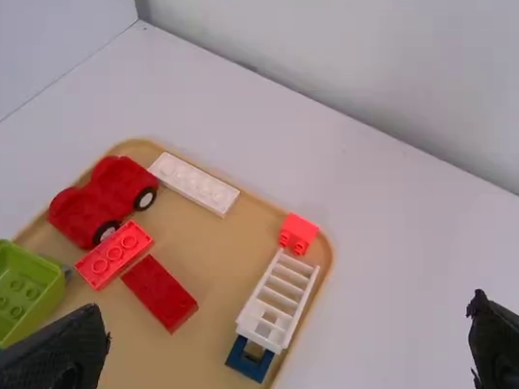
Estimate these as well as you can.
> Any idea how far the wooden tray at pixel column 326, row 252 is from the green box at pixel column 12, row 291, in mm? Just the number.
276
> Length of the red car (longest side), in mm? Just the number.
94
